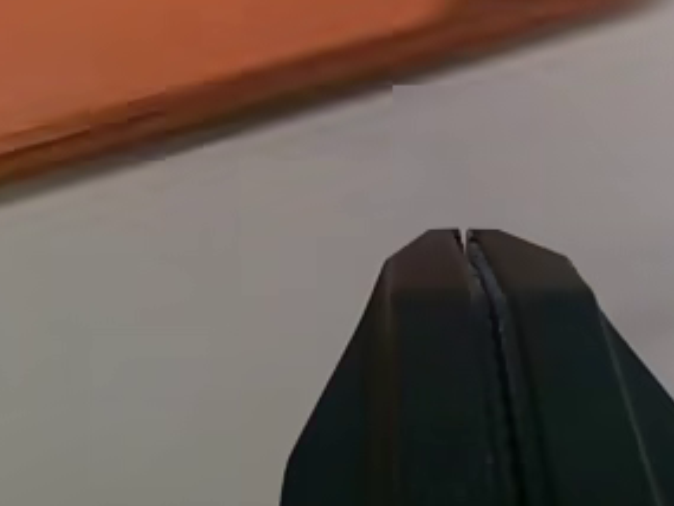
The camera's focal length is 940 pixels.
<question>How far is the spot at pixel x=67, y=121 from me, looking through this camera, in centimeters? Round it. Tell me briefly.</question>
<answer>The distance from the camera to the spot at pixel x=67, y=121 is 17 cm.</answer>
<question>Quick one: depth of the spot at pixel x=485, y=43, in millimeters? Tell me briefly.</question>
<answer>Seen from the camera, the spot at pixel x=485, y=43 lies at a depth of 196 mm.</answer>
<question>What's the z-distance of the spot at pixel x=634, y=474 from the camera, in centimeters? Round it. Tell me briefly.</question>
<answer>The depth of the spot at pixel x=634, y=474 is 6 cm.</answer>
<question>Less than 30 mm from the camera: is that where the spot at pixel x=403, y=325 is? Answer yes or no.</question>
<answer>No</answer>
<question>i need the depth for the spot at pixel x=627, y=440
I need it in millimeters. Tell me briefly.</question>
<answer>The camera is separated from the spot at pixel x=627, y=440 by 65 mm.</answer>
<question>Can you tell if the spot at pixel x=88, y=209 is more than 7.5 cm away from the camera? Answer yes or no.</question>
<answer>Yes</answer>
